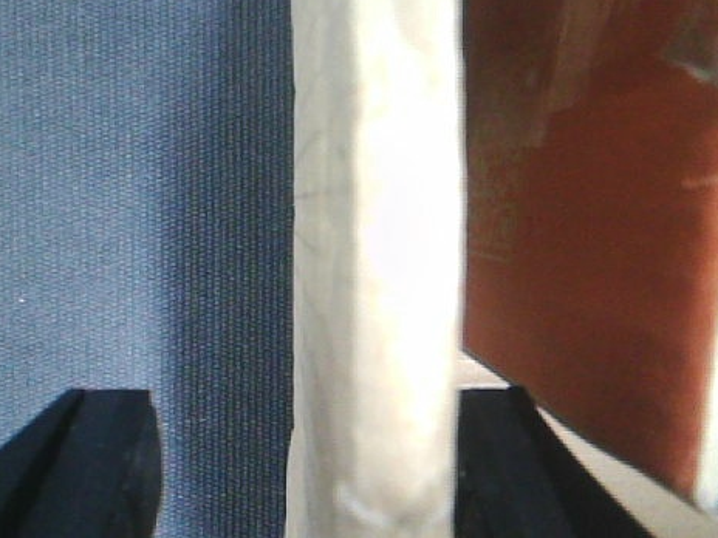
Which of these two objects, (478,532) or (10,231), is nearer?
(478,532)

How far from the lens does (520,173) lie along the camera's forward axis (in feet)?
0.506

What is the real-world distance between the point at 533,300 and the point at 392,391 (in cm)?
8.0

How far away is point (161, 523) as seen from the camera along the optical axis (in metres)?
0.241

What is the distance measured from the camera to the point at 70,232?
0.231 meters

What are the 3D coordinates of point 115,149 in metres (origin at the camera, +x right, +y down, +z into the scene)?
(-0.075, -0.037, 0.230)

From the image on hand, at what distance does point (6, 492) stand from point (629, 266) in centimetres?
8.6

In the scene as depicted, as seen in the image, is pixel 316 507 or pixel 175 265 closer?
pixel 316 507

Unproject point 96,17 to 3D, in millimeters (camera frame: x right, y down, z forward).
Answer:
(-80, -77, 226)

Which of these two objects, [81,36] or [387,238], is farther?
[81,36]

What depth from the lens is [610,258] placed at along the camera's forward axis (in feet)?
0.387

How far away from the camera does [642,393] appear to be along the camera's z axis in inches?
4.32

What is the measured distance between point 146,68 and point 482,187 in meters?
0.116

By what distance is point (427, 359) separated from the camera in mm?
73

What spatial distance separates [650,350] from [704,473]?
0.017 metres

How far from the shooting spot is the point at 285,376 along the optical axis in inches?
9.53

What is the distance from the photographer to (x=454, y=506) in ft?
0.281

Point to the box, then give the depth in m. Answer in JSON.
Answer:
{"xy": [378, 192], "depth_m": 0.072}
